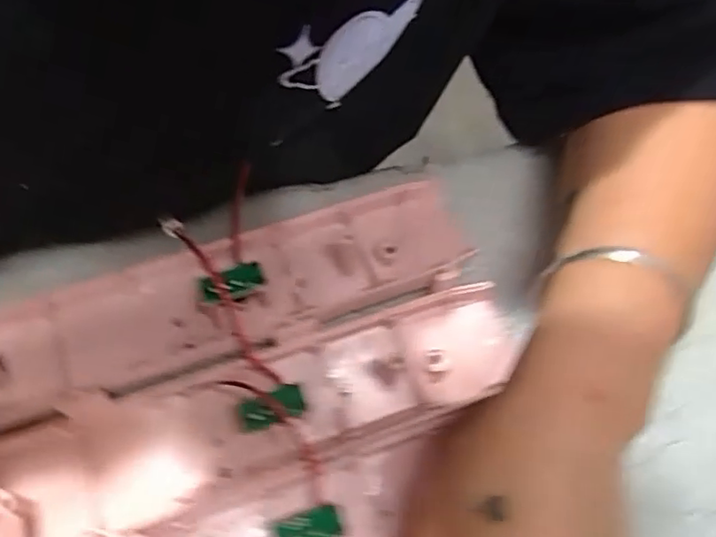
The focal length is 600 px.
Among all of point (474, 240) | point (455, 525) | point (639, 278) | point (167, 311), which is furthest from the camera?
point (474, 240)

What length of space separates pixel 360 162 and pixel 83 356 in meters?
0.20

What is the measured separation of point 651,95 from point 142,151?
245 millimetres

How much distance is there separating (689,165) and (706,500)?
0.16 meters

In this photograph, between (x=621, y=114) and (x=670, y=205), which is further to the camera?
(x=621, y=114)

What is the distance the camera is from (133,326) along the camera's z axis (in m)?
0.26

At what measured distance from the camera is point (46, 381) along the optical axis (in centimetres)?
24.8

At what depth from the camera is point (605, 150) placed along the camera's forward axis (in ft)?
0.88

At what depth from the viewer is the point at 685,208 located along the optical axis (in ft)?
0.83

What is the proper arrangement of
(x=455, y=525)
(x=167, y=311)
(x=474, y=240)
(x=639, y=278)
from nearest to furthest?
(x=455, y=525) → (x=639, y=278) → (x=167, y=311) → (x=474, y=240)

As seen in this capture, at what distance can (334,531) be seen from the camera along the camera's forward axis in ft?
0.75

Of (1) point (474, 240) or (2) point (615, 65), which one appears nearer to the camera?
(2) point (615, 65)

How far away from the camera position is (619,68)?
0.27 metres

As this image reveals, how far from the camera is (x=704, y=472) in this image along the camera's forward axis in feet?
1.02

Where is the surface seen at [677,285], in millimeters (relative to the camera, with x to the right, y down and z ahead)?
(122, 8, 243)

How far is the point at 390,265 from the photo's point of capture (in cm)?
28.8

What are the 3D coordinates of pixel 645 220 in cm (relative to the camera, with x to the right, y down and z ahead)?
(11.1, -1.7, 24.8)

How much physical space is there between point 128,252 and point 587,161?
0.21m

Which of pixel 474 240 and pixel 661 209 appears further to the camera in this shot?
pixel 474 240

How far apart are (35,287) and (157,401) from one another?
0.276 ft

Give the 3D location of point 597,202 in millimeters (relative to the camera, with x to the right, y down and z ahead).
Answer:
(97, -26, 259)

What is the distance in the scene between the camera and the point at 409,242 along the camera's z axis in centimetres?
29.4

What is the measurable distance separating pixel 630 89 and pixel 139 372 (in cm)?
24.0
